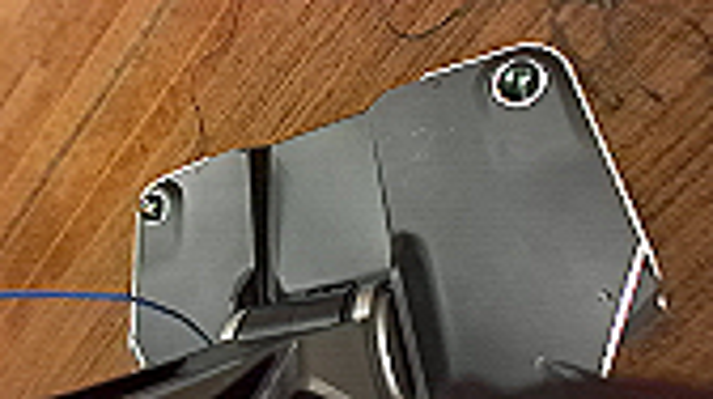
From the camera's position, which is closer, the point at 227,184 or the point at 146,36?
the point at 227,184

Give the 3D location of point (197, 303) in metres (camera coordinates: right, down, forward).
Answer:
(-0.214, 0.141, 0.518)

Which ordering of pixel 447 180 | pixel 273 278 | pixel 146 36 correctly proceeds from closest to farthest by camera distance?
pixel 447 180 → pixel 273 278 → pixel 146 36

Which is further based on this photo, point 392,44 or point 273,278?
point 392,44

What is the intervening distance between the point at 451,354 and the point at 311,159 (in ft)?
0.981

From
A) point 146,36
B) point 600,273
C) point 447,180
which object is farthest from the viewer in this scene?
point 146,36

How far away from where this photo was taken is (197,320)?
1.708ft

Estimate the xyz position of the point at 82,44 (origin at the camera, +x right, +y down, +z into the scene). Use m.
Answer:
(-0.700, -0.398, 0.978)

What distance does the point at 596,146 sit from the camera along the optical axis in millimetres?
382

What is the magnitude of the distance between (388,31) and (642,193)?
0.519 metres

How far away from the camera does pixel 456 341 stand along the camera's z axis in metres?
0.391

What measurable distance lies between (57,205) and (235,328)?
37.00 inches

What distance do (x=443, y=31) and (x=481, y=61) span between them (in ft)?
1.040

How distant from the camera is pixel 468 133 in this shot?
17.00 inches

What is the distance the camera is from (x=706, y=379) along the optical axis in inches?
21.21

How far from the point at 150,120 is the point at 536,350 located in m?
0.949

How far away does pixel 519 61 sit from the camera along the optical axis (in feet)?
1.361

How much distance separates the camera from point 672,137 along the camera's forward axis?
1.881 feet

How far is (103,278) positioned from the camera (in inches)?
39.16

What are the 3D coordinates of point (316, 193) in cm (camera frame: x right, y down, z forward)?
(-5.4, -0.9, 52.0)

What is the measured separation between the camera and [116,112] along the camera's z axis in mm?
967

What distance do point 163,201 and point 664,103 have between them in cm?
77.1

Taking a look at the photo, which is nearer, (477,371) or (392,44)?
(477,371)
